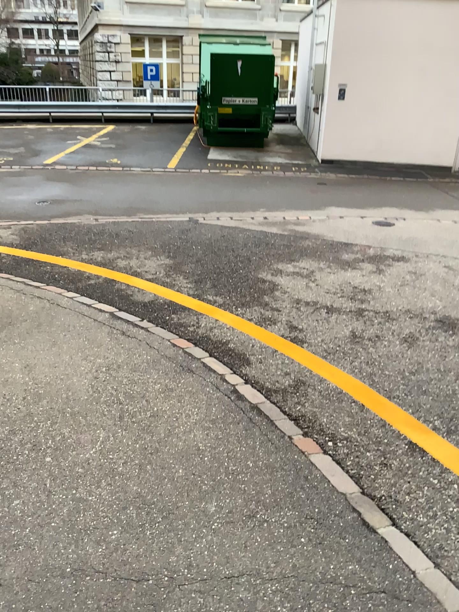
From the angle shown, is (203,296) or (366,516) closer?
(366,516)

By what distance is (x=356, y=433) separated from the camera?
2643 millimetres

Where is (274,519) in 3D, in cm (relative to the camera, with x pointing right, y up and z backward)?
(19, -89, -206)

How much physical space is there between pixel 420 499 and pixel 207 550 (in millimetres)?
960

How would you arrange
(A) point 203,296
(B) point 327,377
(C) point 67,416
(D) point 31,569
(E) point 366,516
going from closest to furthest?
(D) point 31,569 → (E) point 366,516 → (C) point 67,416 → (B) point 327,377 → (A) point 203,296

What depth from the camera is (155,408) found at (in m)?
2.74

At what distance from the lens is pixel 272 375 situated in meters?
3.14

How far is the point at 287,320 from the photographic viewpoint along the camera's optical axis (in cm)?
390

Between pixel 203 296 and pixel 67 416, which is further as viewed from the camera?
pixel 203 296

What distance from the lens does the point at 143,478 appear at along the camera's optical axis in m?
2.25

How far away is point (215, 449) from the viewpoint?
2.45m

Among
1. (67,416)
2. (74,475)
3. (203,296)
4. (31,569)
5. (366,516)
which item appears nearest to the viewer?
(31,569)

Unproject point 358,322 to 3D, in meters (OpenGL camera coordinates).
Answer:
(0.99, -0.18, -3.89)

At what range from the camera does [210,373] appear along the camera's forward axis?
10.2ft

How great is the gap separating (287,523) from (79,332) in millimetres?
2076

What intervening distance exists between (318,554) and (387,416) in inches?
41.9

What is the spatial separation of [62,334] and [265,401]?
5.02 feet

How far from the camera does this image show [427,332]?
148 inches

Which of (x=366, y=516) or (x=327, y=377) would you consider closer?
(x=366, y=516)

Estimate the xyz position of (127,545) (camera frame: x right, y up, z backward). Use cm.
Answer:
(-38, -93, -192)

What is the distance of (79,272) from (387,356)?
279 centimetres

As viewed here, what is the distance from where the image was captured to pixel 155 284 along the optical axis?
4.49 metres

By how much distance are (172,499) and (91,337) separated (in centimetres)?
162
